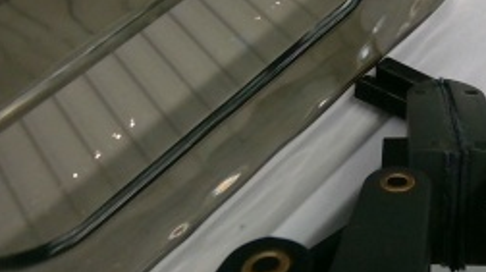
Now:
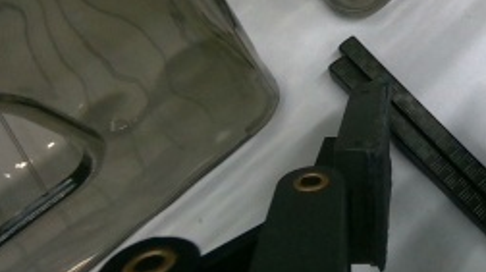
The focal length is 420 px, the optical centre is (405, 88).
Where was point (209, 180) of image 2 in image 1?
[397, 53]
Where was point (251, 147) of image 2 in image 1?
[428, 26]
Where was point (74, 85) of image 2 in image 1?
out of view
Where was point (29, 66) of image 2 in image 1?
out of view
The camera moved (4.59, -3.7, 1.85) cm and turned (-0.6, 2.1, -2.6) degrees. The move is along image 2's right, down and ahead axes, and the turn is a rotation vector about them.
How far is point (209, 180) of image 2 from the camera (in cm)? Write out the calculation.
In image 1: (397, 53)
Lens distortion: small
Without the rotation = (397, 53) rotated by (0.6, -2.1, 2.6) degrees = (383, 48)
Parallax in x = 383 - 209 = 174 px
Pixels from centre = 383 - 405 = -22 px
Depth = (focal length × move right - pixels from centre × move ahead) / parallax = (420 × 4.59 - (-22) × 1.85) / 174 = (1927.8 - (-40.7)) / 174 = 1968.5 / 174 = 11.3 cm
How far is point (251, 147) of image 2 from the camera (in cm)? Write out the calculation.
In image 1: (428, 26)
Lens distortion: small
Without the rotation = (428, 26) rotated by (0.6, -2.1, 2.6) degrees = (416, 22)
Parallax in x = 416 - 251 = 165 px
Pixels from centre = 416 - 405 = 11 px
Depth = (focal length × move right - pixels from centre × move ahead) / parallax = (420 × 4.59 - 11 × 1.85) / 165 = (1927.8 - 20.35) / 165 = 1907.45 / 165 = 11.6 cm
